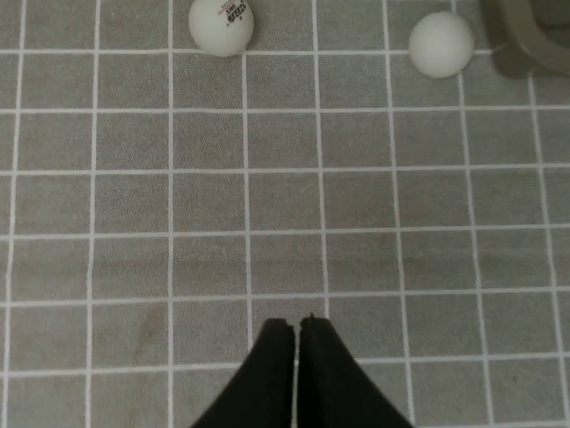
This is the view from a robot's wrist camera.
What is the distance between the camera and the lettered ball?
33.4 cm
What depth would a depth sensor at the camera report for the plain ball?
33.4 cm
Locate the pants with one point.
pants not found
